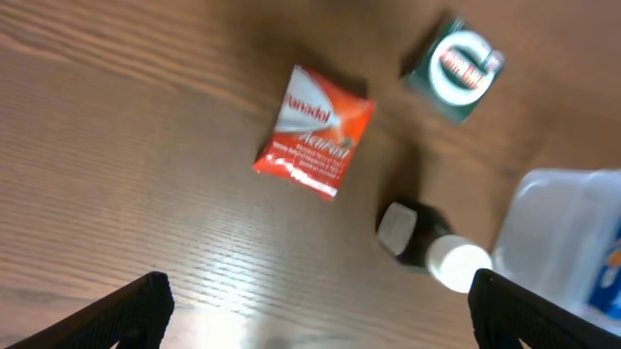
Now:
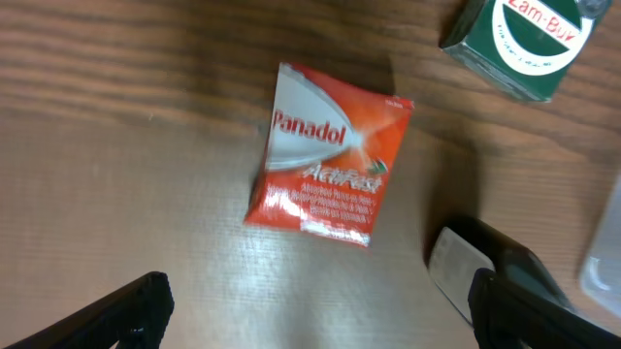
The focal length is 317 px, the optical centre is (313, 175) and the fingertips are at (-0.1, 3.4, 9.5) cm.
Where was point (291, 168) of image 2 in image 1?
[291, 131]
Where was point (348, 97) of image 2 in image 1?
[335, 93]
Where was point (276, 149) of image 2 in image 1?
[283, 118]
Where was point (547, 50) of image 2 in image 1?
[465, 89]
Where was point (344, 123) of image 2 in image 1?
[330, 109]
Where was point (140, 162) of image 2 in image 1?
[183, 118]
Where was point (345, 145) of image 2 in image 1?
[329, 124]
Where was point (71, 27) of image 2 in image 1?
[158, 23]
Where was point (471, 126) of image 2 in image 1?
[417, 136]
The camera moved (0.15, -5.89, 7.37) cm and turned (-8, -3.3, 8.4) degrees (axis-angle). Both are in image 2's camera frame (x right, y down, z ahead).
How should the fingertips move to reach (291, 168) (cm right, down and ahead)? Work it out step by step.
In image 1: (291, 131)
Lens distortion: small
Without the rotation = (291, 131) rotated by (8, 3.3, -8.4) degrees = (299, 88)
Disparity in y = 88 - 168 = -80 px
Pixels from centre = 88 - 175 = -87 px
Depth = (focal length * move down - pixels from centre * move ahead) / disparity = (317 * (-5.89) - (-87) * 7.37) / (-80) = (-1867.13 - (-641.19)) / (-80) = -1225.94 / (-80) = 15.3 cm
Right of the camera = (x - centre x) * depth / focal length = (291 - 313) * 15.3 / 317 = -1.1 cm
Down from the camera = (y - centre y) * depth / focal length = (168 - 175) * 15.3 / 317 = -0.3 cm
From the fingertips = (right, down, depth) - fingertips = (-1.1, -0.3, 15.3) - (-0.1, 3.4, 9.5) = (-1.0, -3.7, 5.8) cm
Between the fingers? no
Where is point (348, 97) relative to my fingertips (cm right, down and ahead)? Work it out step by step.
In image 1: (335, 93)
Lens distortion: small
Without the rotation = (335, 93) rotated by (8, 3.3, -8.4) degrees = (339, 39)
Disparity in y = 39 - 97 = -58 px
Pixels from centre = 39 - 175 = -136 px
Depth = (focal length * move down - pixels from centre * move ahead) / disparity = (317 * (-5.89) - (-136) * 7.37) / (-58) = (-1867.13 - (-1002.32)) / (-58) = -864.81 / (-58) = 14.9 cm
Right of the camera = (x - centre x) * depth / focal length = (348 - 313) * 14.9 / 317 = 1.6 cm
Down from the camera = (y - centre y) * depth / focal length = (97 - 175) * 14.9 / 317 = -3.7 cm
From the fingertips = (right, down, depth) - fingertips = (1.6, -3.7, 14.9) - (-0.1, 3.4, 9.5) = (1.7, -7.1, 5.4) cm
Between the fingers? no
